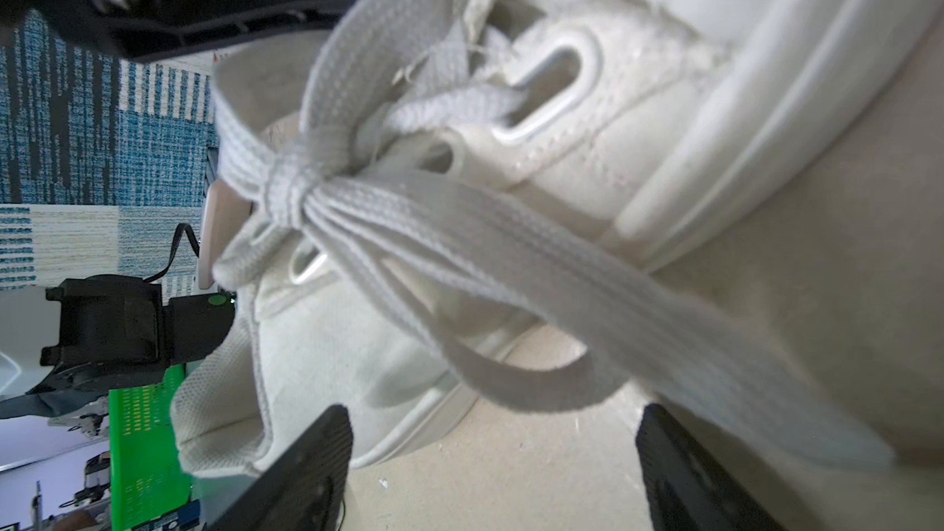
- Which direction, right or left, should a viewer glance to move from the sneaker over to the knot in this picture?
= left
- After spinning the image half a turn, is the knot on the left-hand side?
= no
